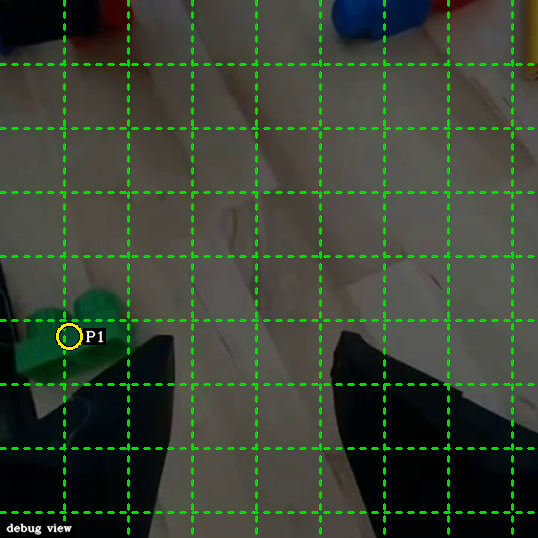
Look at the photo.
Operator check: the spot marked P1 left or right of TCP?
left

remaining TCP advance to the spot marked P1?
14.7 centimeters

